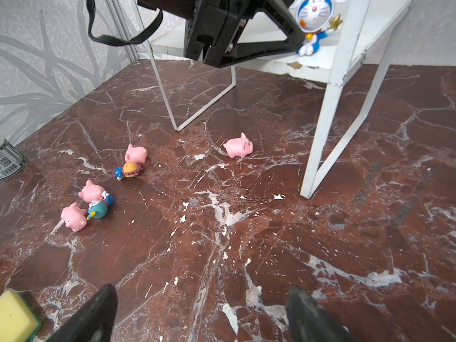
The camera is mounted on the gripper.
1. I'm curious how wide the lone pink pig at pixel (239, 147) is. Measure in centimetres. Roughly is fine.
4 cm.
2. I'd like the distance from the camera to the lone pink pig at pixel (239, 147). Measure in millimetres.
339 mm.
